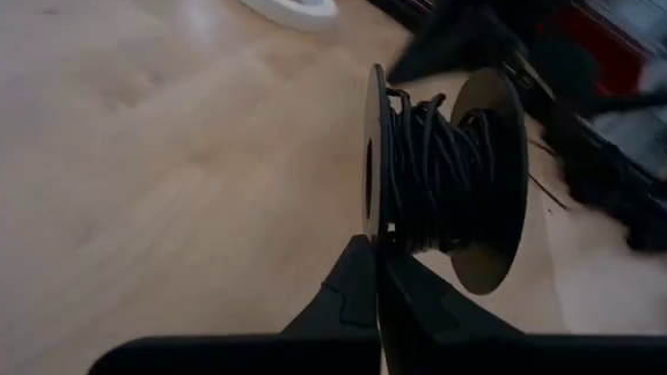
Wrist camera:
Is the spot at column 148, row 243 nearer to the camera than the round spool located at column 438, row 175, or the other way round?
Answer:
The round spool located at column 438, row 175
distance camera the spot at column 606, row 73
Answer:
About 66.4 inches
How far away from the viewer does the spot at column 39, row 147 sit?
Answer:
About 6.5 inches
